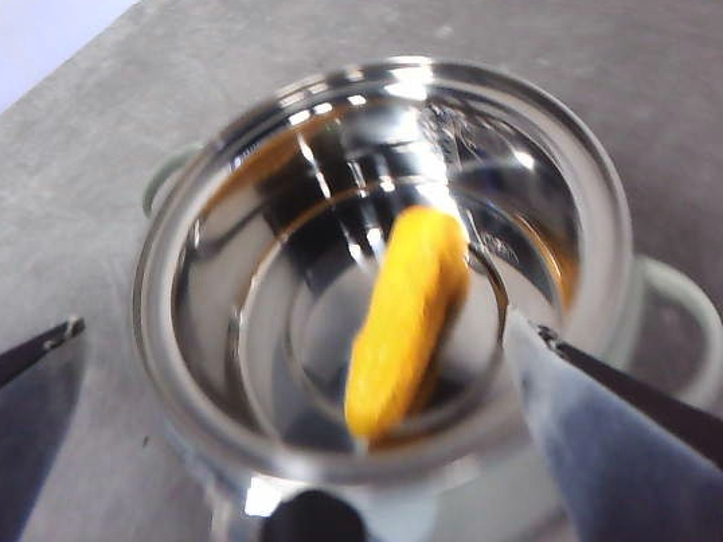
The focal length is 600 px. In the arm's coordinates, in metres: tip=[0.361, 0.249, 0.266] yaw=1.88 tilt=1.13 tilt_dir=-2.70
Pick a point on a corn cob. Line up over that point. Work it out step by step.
Corn cob: pixel (407, 320)
Spot straight below the gripper: (390, 507)
Offset right in the image: about 0.012 m
Offset up in the image: about 0.098 m
Image right, in the arm's axes = (cos(yaw), sin(yaw)) = (cos(1.88), sin(1.88)) = (-0.304, 0.953)
Image up, in the arm's axes = (-sin(yaw), cos(yaw)) = (-0.953, -0.304)
Move = offset right * image right + offset up * image up = 0.012 * (-0.304, 0.953) + 0.098 * (-0.953, -0.304) = (-0.097, -0.018) m
Target = tip + move = (0.361, 0.249) + (-0.097, -0.018) = (0.264, 0.231) m
Length of the move = sqrt((-0.097)^2 + (-0.018)^2) = 0.099 m
Lined up to begin with (within 0.02 m)? 0.099 >= 0.02, so no
